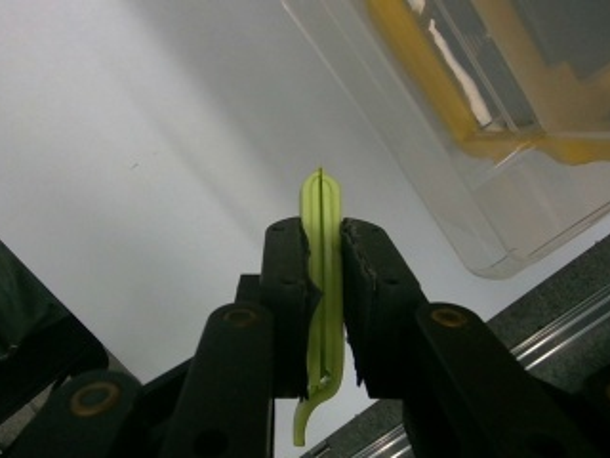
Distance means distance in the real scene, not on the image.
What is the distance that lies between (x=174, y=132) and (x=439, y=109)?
7.71 inches

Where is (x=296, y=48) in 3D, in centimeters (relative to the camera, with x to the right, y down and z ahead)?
(-0.7, -13.1, 30.0)

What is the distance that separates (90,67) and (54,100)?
36 mm

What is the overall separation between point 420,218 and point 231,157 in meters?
0.155

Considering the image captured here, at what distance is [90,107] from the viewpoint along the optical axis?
298 millimetres

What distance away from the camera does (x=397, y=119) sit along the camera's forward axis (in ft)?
1.036

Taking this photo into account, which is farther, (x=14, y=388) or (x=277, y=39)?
(x=14, y=388)

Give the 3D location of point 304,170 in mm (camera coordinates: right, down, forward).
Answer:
(-1, -45, 319)

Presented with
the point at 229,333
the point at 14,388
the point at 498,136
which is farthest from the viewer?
the point at 14,388

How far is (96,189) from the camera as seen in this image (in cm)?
31.0

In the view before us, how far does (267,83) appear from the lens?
30.4 centimetres

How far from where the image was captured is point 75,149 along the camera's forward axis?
0.303 metres

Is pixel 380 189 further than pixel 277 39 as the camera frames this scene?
Yes

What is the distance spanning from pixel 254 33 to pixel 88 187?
0.557 feet

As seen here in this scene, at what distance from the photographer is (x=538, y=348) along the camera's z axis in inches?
45.76

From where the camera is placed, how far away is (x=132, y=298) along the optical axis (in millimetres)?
329

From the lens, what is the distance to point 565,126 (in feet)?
0.646
